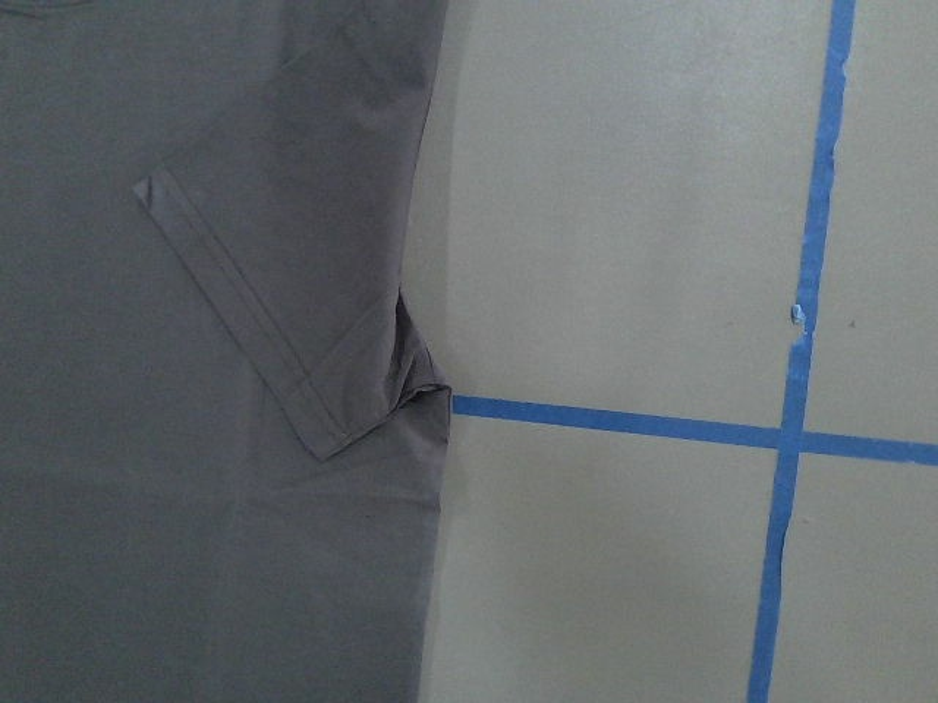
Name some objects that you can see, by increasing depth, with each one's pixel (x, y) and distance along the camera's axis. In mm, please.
1. blue tape: [812, 443]; 319 mm
2. blue tape: [792, 438]; 320 mm
3. blue tape: [608, 421]; 331 mm
4. gray t-shirt: [224, 410]; 354 mm

